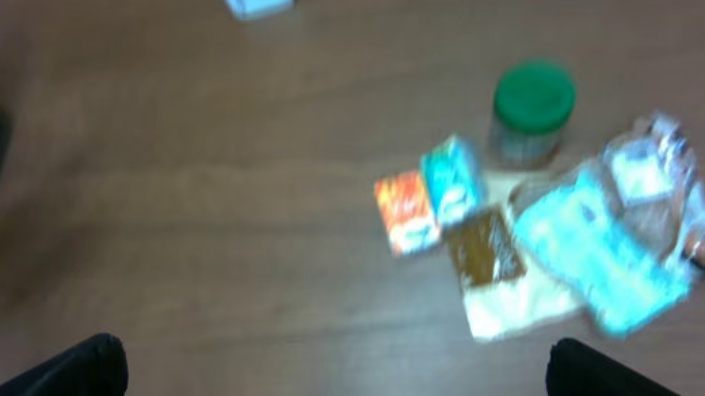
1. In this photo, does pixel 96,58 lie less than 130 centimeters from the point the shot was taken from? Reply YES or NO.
YES
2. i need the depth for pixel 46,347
It's 51.3 centimeters away.
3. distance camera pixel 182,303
Roughly 48.8 centimeters.
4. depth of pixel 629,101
Estimated at 43.9 centimeters.
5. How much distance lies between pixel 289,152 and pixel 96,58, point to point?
Best guess: 37.3 centimeters.
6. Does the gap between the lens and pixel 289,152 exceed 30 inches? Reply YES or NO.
NO
